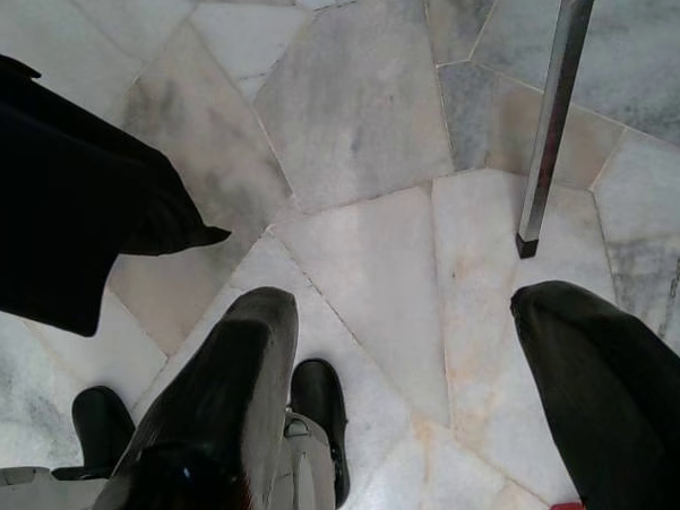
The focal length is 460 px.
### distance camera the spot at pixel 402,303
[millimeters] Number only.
685

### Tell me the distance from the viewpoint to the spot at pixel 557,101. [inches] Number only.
19.1

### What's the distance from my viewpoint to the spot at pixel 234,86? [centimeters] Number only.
72.8

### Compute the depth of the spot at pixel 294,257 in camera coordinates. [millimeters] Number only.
696

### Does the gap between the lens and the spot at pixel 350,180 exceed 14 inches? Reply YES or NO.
YES

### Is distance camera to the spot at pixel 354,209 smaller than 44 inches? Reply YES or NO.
YES

